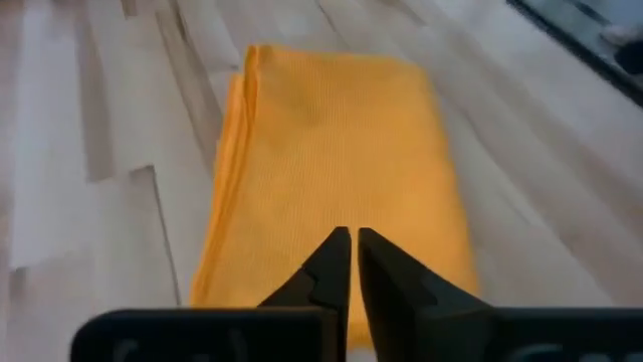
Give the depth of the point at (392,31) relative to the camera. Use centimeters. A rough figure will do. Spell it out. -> thirty centimetres
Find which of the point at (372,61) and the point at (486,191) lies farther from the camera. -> the point at (372,61)
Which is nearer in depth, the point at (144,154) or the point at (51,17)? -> the point at (144,154)
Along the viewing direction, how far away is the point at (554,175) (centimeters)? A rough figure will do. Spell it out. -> twenty-two centimetres
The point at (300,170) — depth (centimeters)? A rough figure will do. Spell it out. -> twenty-two centimetres
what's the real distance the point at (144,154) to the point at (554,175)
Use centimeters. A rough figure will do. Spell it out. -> twenty-nine centimetres
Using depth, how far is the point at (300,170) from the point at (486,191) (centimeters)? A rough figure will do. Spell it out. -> twelve centimetres
